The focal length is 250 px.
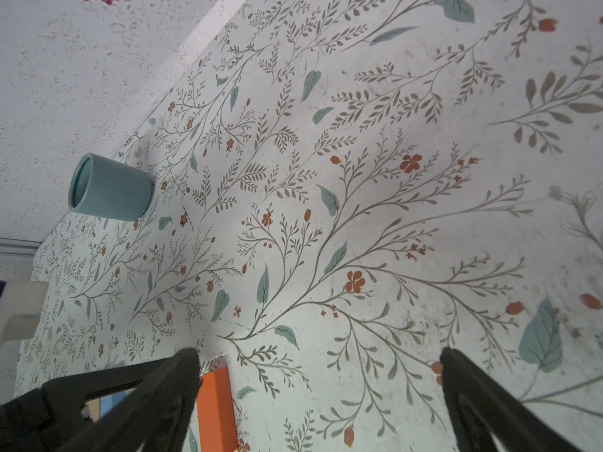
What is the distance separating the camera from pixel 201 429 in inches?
9.05

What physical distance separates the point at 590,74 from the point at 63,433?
34.7 centimetres

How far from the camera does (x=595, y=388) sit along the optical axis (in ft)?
0.354

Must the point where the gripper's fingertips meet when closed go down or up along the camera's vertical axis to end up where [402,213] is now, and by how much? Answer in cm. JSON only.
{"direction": "up", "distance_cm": 5.7}

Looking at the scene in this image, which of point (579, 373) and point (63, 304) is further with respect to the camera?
point (63, 304)

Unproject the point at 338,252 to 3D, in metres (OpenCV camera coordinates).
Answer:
(0.030, 0.019, 0.198)

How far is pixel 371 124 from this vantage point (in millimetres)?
200

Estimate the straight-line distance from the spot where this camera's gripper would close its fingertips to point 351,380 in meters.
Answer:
0.099

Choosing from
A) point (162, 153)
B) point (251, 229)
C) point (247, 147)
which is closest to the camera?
point (251, 229)

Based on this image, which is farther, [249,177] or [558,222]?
[249,177]

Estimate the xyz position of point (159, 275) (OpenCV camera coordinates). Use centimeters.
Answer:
(-18.2, 5.9, 34.4)

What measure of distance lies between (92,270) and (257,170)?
398mm

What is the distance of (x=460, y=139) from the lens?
0.522 feet

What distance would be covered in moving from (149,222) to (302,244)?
276 millimetres

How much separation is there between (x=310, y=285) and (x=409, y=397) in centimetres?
9.6

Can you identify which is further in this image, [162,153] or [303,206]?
[162,153]

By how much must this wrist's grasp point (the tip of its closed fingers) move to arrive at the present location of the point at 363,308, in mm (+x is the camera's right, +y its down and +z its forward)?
(38, 7, 83)

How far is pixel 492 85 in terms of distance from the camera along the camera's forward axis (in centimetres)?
15.3

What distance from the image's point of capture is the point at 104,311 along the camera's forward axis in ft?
1.359

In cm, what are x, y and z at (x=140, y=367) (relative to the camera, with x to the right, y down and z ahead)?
(-11.8, 9.8, 19.9)

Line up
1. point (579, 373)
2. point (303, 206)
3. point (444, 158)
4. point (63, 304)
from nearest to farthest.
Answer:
point (579, 373) → point (444, 158) → point (303, 206) → point (63, 304)

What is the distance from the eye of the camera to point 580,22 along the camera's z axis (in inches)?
5.14

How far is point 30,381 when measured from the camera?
54.1 cm

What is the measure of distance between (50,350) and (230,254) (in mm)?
497

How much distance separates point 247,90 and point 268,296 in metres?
0.228

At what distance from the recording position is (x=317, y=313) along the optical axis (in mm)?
200

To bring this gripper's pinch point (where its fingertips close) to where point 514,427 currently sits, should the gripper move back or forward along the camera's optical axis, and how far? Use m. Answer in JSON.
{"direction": "back", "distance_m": 0.037}
